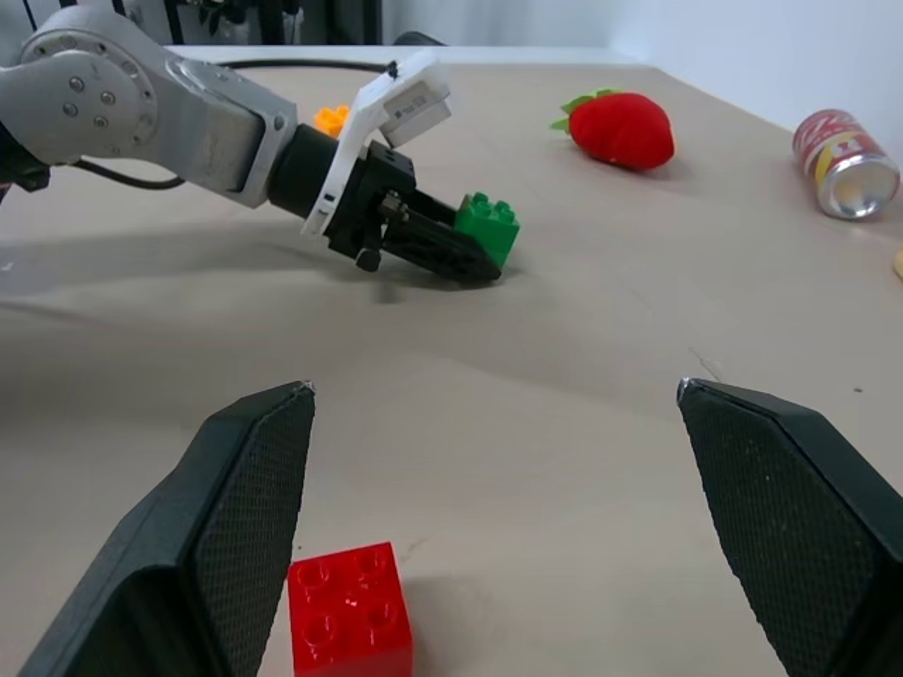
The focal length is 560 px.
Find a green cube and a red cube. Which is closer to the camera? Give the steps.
Green cube: pixel (494, 226), depth ≈ 32.1 cm
Red cube: pixel (346, 600), depth ≈ 15.0 cm
Comparison: 15.0 < 32.1
Closer: red cube
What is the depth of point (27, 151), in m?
0.254
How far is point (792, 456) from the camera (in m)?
0.070
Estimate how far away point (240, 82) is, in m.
0.284
